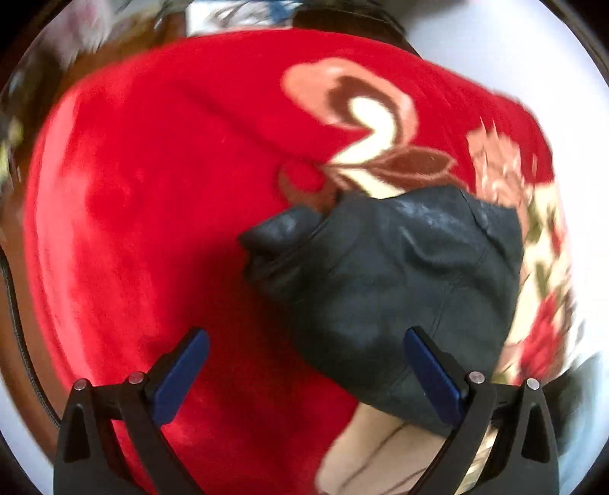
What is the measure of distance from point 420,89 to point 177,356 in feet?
1.297

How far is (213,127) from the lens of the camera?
16.1 cm

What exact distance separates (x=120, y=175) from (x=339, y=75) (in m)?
0.239

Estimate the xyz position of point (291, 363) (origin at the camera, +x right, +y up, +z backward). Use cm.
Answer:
(-1.0, -7.9, -16.5)

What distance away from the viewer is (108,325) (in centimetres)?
12.6

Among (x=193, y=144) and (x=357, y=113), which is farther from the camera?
(x=357, y=113)

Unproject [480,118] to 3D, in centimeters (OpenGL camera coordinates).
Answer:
(34.0, 27.2, -29.4)

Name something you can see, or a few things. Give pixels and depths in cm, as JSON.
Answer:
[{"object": "plush red floral blanket", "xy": [152, 190], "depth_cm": 14.3}]

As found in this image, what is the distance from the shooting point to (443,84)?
0.267 metres

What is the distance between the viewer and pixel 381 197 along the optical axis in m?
0.202

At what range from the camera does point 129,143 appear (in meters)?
0.136

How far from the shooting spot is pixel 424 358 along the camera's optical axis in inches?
3.24

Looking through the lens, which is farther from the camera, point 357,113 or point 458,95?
point 458,95

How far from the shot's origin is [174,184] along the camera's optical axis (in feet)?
0.488

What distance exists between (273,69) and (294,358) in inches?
10.59

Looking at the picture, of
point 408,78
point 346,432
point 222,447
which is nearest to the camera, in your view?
point 222,447

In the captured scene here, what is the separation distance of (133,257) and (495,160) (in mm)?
534

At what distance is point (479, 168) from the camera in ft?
0.893
